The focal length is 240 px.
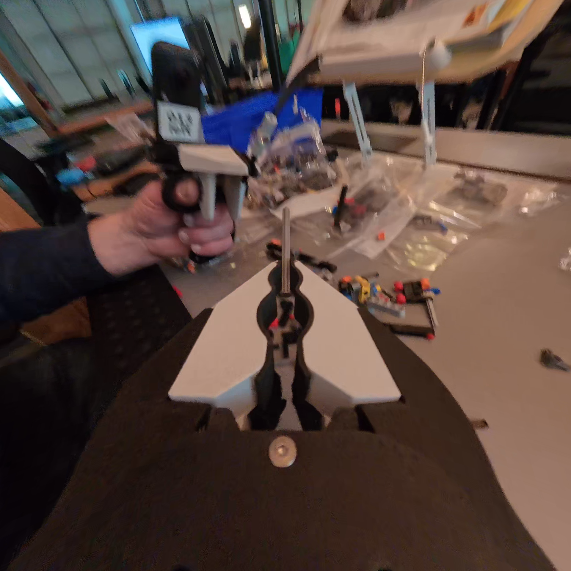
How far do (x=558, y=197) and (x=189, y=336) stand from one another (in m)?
0.471

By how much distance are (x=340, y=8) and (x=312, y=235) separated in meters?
0.339

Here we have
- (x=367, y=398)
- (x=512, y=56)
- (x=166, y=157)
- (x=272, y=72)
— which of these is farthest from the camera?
(x=272, y=72)

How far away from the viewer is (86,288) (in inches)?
12.30

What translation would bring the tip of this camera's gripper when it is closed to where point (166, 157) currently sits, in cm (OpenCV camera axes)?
(-9.7, -8.9, 4.1)

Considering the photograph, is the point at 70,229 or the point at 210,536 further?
the point at 70,229

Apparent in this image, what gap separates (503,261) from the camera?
0.846ft

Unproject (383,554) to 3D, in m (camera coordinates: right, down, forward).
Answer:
(0.015, 0.042, 0.038)

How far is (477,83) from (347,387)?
7.619 feet

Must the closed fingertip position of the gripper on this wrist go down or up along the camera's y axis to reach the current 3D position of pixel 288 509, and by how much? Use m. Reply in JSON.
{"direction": "down", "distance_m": 0.054}

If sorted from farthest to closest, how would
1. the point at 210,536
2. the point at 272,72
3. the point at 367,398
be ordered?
1. the point at 272,72
2. the point at 367,398
3. the point at 210,536

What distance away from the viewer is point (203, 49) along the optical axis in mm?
1409

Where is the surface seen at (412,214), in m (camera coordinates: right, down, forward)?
(0.170, -0.095, 0.319)

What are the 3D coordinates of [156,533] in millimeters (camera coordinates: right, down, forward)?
(-21, 41, 39)

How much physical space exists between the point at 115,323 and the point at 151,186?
15.6 cm

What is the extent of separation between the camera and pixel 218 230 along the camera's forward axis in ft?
0.848

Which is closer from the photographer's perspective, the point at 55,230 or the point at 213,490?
the point at 213,490

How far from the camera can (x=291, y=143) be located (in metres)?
0.525

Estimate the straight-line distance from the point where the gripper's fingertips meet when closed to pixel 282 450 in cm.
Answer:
11.3

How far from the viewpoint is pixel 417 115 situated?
1.828m

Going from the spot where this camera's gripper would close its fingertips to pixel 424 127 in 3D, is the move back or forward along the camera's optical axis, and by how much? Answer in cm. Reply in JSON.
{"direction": "forward", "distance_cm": 18.1}

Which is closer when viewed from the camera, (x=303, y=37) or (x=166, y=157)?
(x=166, y=157)

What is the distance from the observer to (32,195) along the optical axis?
3.390ft

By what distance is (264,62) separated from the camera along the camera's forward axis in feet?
9.001

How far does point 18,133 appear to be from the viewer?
3.926 meters

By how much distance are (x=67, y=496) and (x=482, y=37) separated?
1.282 feet

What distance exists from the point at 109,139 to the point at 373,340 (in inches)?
64.48
